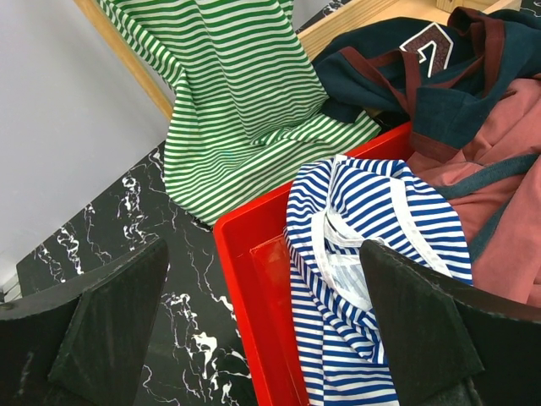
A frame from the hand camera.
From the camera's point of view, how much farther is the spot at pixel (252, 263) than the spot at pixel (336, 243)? Approx. 12.9 centimeters.
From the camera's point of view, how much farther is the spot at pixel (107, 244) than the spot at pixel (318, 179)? Approx. 22.1 centimeters.
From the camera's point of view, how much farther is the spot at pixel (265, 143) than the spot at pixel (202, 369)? Approx. 10.9 centimeters.
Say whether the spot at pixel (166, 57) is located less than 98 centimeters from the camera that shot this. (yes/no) Yes.
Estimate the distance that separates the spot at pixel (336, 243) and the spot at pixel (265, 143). Approx. 25.0 centimeters.
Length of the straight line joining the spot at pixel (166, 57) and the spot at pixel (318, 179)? Approx. 28.0 centimeters.
